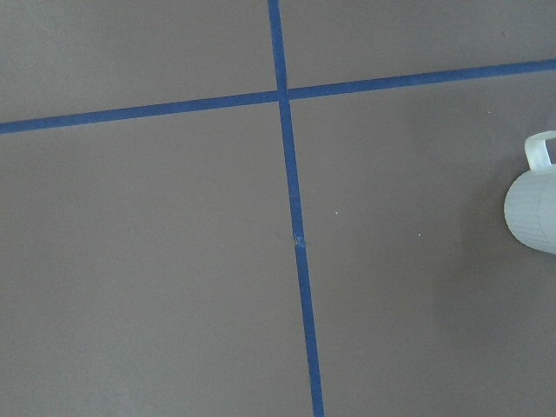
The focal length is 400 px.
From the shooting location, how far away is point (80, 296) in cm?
37.7

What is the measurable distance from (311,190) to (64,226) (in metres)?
0.231

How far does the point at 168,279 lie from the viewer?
1.231 ft

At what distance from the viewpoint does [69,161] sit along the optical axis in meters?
0.374

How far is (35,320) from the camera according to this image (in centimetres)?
37.8

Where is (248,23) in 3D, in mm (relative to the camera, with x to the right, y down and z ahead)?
(-27, -171, 368)

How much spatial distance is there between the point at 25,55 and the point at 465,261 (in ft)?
1.469

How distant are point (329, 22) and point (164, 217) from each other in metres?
0.234

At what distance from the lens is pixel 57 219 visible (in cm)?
37.5

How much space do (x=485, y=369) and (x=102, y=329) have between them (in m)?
0.357

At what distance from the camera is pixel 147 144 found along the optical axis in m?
0.372

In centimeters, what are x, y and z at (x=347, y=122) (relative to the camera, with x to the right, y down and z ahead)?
(6.3, -8.1, 36.9)

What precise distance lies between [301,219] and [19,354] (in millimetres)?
294

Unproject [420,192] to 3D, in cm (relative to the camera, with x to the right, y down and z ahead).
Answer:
(13.0, -1.7, 37.0)

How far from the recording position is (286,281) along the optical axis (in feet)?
1.226

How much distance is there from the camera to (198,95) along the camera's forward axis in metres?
0.371

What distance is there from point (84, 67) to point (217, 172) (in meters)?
0.156

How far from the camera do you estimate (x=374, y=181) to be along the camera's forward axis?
0.370m
